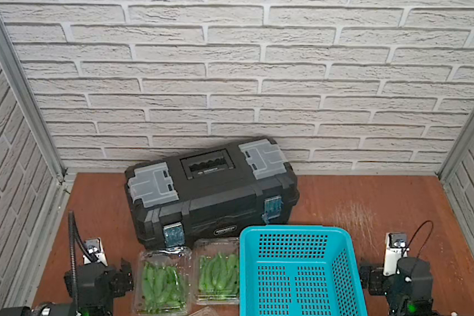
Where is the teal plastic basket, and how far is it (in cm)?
(303, 309), 94.9 cm
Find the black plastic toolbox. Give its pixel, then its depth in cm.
(215, 193), 95.6 cm
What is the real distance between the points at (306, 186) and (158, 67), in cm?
53.3
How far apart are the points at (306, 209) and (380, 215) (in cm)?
20.8
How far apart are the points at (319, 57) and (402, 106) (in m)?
0.29
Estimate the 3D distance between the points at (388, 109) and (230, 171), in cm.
48.1
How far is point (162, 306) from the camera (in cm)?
92.2
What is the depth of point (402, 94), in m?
1.07
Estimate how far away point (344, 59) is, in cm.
99.2
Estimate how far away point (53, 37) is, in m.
0.95
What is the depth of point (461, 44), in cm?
96.2
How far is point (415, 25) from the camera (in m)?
0.93
